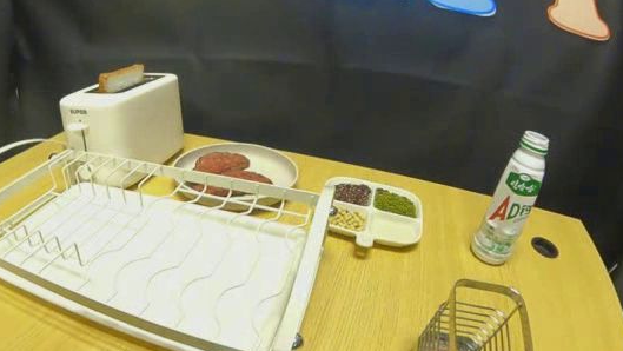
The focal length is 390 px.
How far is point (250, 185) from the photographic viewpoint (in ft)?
1.513

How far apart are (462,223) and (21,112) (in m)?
1.123

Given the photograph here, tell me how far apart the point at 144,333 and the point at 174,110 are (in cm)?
47.0

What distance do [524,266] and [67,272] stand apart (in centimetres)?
60.5

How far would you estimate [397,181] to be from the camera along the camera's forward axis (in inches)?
27.88

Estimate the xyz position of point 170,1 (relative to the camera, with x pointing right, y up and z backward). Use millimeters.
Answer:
(-275, 447, -730)

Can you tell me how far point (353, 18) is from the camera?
71.5cm

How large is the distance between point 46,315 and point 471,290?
484 millimetres

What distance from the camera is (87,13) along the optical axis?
0.740 meters

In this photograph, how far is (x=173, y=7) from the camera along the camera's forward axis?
2.413ft

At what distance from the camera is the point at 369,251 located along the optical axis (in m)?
0.488

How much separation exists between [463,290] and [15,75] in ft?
3.806

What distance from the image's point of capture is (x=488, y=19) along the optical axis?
0.664m

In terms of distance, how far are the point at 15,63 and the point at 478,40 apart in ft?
3.739

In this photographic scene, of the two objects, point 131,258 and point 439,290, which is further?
point 439,290

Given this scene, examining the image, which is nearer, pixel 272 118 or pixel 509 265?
pixel 509 265

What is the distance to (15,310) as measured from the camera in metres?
0.283

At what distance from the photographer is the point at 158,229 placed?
17.26 inches

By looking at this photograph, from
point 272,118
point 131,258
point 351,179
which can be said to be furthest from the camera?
point 272,118

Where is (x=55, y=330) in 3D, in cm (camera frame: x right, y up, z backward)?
(-23.0, -16.7, -27.4)

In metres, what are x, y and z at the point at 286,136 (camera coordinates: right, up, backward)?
(-0.051, 0.098, -0.833)

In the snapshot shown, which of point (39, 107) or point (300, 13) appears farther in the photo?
point (39, 107)

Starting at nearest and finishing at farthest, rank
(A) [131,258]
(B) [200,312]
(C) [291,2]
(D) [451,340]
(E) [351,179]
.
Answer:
(D) [451,340], (B) [200,312], (A) [131,258], (E) [351,179], (C) [291,2]
